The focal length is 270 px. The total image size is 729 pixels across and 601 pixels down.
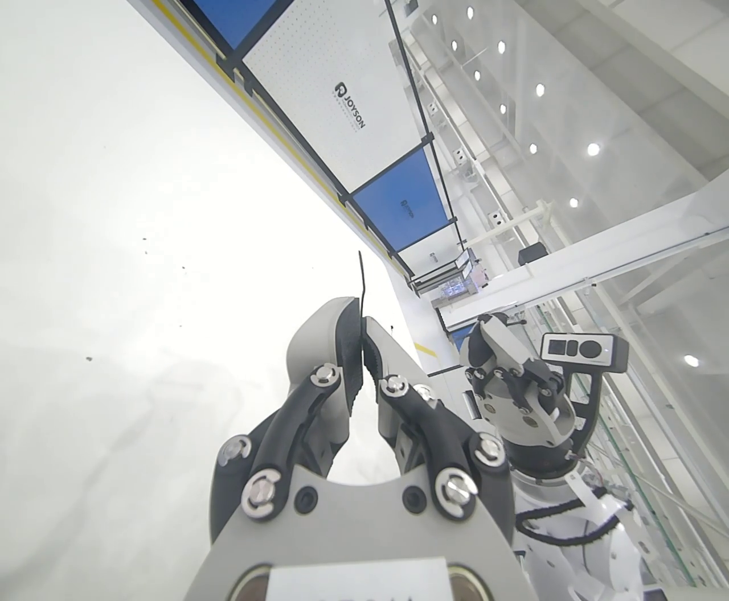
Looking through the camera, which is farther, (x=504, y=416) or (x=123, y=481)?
(x=504, y=416)

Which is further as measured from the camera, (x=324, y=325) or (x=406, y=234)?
(x=406, y=234)

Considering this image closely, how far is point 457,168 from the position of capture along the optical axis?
450.5 centimetres

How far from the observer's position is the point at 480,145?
473.4 centimetres

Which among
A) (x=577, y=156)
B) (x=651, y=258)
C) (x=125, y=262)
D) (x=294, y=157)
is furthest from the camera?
(x=577, y=156)

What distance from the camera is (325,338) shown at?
10.7cm

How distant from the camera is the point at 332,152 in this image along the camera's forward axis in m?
2.252

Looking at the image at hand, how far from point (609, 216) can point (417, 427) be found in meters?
5.111

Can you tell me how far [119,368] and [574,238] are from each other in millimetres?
5573

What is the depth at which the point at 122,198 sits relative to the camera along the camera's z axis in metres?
0.177

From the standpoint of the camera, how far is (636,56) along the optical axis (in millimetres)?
2614

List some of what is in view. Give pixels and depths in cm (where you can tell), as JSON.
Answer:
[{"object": "worktop", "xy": [113, 200], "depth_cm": 17.1}, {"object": "black strip", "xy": [361, 278]}]

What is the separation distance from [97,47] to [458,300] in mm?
4576

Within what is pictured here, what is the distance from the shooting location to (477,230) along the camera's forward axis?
453.2cm

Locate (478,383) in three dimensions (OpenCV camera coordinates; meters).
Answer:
(0.111, 0.062, 0.241)

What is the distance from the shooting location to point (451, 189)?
14.895 ft

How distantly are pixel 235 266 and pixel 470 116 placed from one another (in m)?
6.216

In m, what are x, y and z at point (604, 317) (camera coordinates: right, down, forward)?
(4.005, -0.016, 4.158)
